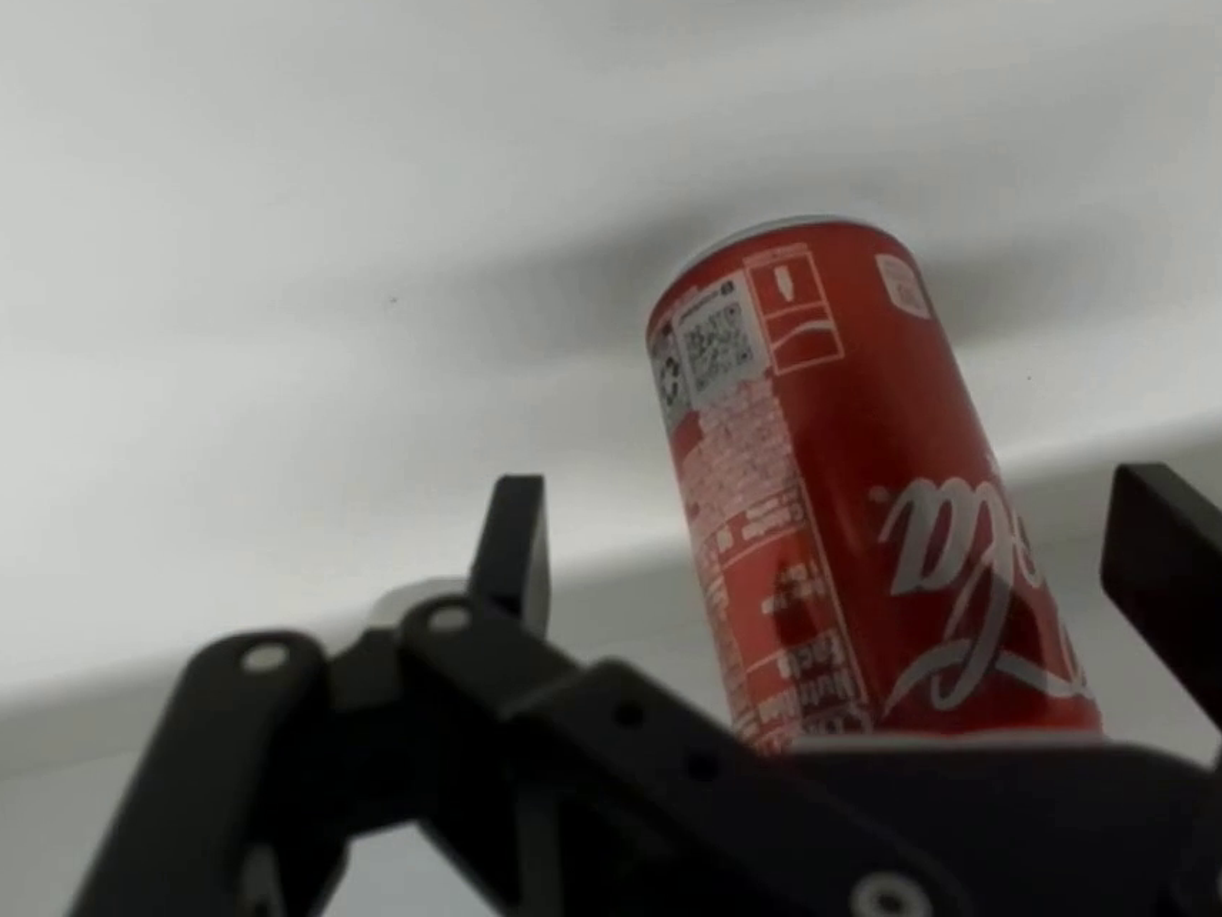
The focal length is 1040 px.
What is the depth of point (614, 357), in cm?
22.7
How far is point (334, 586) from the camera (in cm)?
30.4
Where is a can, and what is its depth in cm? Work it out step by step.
Pixel: (848, 459)
Edge pixels: (699, 572), (991, 453)
Size in the image = sqrt((991 - 699)**2 + (572 - 453)**2) = 315 px
Physical size ~ 5.5 cm
Distance = focal length * physical size / size in the image = 1040 * 5.5 / 315 = 18.2 cm
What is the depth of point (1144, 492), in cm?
15.1
